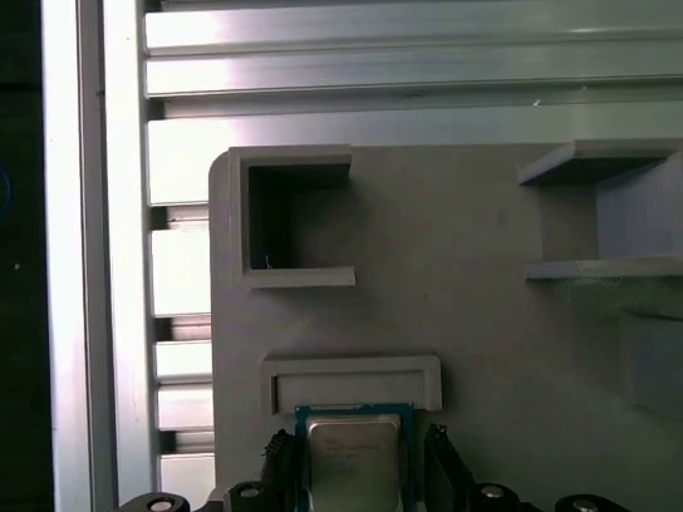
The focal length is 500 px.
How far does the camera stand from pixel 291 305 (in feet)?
0.56

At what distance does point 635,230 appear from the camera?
0.15 metres

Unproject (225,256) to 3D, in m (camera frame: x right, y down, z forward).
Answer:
(-0.040, 0.000, 0.171)

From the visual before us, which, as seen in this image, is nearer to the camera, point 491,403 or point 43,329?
point 491,403

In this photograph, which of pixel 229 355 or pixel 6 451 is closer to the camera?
pixel 229 355

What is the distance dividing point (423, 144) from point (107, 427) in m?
0.15

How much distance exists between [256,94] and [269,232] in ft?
0.18

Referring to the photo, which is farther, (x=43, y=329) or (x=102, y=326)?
(x=43, y=329)

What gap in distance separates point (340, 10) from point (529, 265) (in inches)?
4.51

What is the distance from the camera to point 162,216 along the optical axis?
0.18m

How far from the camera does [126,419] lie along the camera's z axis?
6.87 inches

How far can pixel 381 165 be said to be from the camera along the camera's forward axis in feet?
0.57

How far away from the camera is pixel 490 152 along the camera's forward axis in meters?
0.17

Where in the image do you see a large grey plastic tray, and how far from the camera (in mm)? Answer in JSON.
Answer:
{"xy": [495, 326], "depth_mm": 172}

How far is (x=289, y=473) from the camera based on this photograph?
130mm

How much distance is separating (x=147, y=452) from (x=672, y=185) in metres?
0.19

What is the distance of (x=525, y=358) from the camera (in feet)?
0.57

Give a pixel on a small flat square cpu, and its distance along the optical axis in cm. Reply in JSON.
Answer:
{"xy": [355, 463], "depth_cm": 15.4}

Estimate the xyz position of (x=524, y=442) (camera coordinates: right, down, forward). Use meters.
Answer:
(0.063, 0.064, 0.172)
